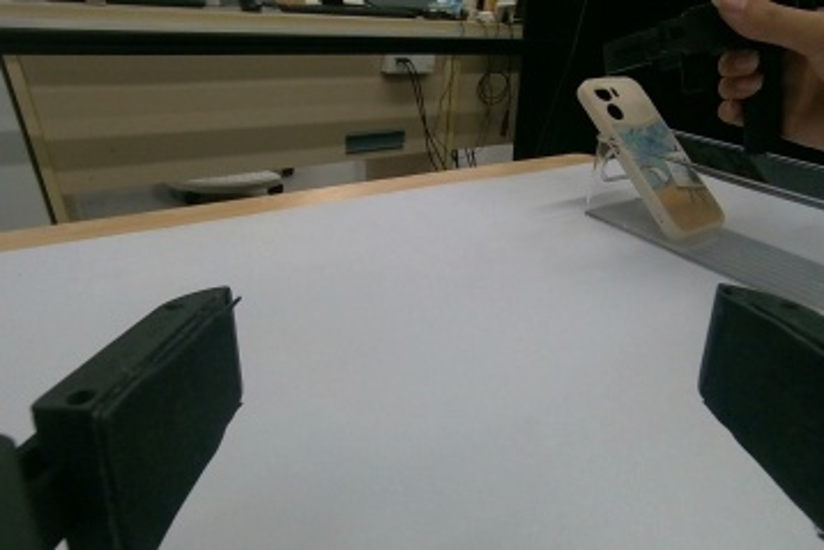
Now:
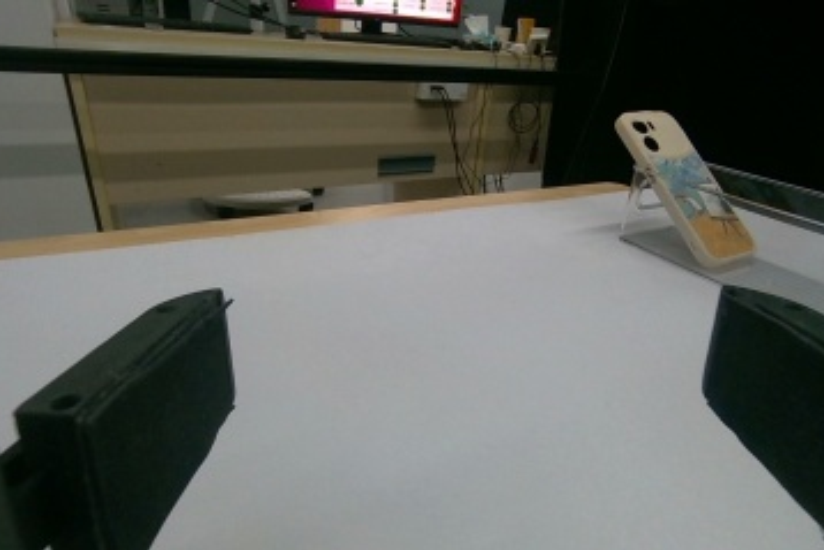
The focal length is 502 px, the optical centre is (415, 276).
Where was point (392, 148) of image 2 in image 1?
[360, 124]
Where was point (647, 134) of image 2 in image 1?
[611, 102]
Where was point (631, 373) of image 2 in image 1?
[593, 362]
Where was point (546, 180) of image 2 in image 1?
[517, 153]
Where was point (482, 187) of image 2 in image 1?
[453, 162]
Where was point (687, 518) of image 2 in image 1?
[648, 526]
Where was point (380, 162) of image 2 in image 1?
[348, 139]
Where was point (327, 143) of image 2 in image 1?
[291, 122]
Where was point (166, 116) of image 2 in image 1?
[117, 98]
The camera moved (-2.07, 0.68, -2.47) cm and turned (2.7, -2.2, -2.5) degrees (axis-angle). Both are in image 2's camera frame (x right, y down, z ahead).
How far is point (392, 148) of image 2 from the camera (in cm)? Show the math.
Match in image 1: (360, 124)
Lens distortion: small
Without the rotation = (360, 124) rotated by (-2.7, 2.2, 2.5) degrees = (386, 148)
Parallax in x = 386 - 392 = -6 px, too small to triangulate
Estimated depth ≈ 163.0 cm
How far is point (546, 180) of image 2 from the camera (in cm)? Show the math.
Match in image 1: (517, 153)
Lens distortion: small
Without the rotation = (517, 153) rotated by (-2.7, 2.2, 2.5) degrees = (541, 182)
Parallax in x = 541 - 546 = -5 px, too small to triangulate
Estimated depth ≈ 163.9 cm
